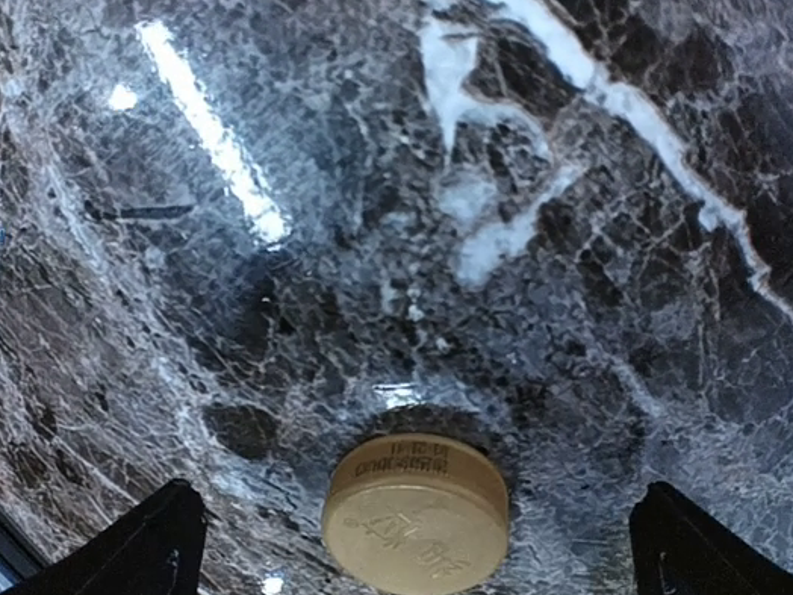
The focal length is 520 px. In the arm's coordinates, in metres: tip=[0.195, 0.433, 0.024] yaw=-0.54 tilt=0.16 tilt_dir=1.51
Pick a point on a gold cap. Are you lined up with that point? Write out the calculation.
Gold cap: at (413, 518)
Spot straight below the gripper: (420, 519)
Error right in the picture ≈ -0.001 m
Error up in the picture ≈ 0.000 m
Picture right, in the arm's axes = (cos(yaw), sin(yaw)) = (cos(-0.54), sin(-0.54)) = (0.858, -0.514)
Picture up, in the arm's axes = (-sin(yaw), cos(yaw)) = (0.514, 0.858)
Move = error right × picture right + error up × picture up = -0.001 × (0.858, -0.514) + 0.000 × (0.514, 0.858) = (-0.001, 0.001) m
Target = tip + move = (0.195, 0.433) + (-0.001, 0.001) = (0.194, 0.434) m
Length of the move = √((-0.001)² + 0.001²) = 0.001 m
Lined up (within 0.02 m)? 0.001 < 0.02, so yes
